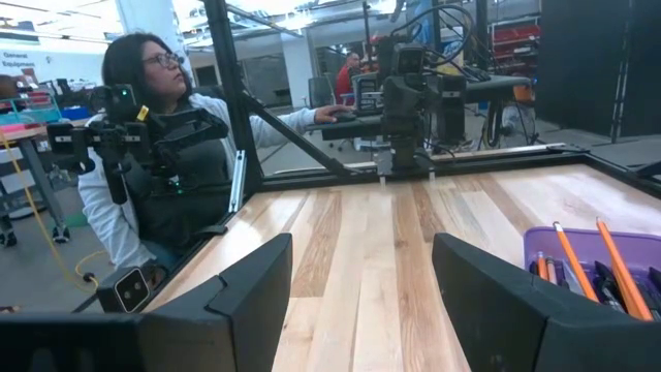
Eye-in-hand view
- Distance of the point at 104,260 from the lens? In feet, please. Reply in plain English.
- Close to 7.9 feet.
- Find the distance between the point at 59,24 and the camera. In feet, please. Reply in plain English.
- The depth is 13.5 feet.
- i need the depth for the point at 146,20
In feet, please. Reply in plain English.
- Approximately 10.7 feet.
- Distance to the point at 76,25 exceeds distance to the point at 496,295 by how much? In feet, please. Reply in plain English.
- Depth difference is 13.6 feet.
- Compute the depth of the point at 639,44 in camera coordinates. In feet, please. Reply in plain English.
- The point at 639,44 sits about 10.4 feet away.
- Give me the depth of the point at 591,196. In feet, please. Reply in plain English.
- Roughly 1.8 feet from the viewpoint.
